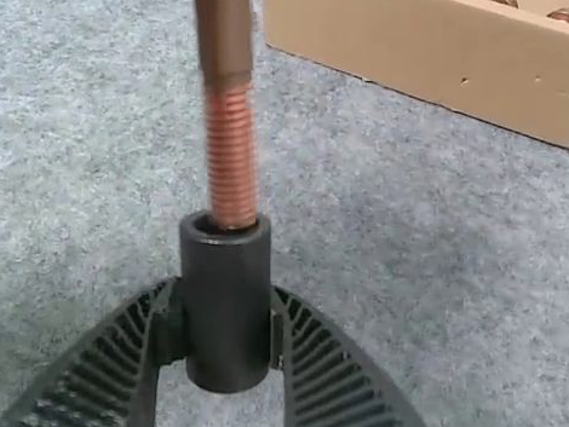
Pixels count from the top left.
Say how far the spot at <367, 168> is from the black sleeve at <224, 299>.
[a] 18.1 cm [b] 9.3 cm [c] 4.8 cm
a
Which of these two is further from the camera: the box at <441, 30>, the black sleeve at <224, 299>?
[a] the black sleeve [b] the box
b
Tell me the distance from the viewpoint to the spot at <385, 18>.
[a] 27.5 cm [b] 12.9 cm [c] 58.5 cm
a
How far into the scene is the spot at <311, 78>, counting from the camera?
[a] 68.3 cm [b] 31.5 cm
b
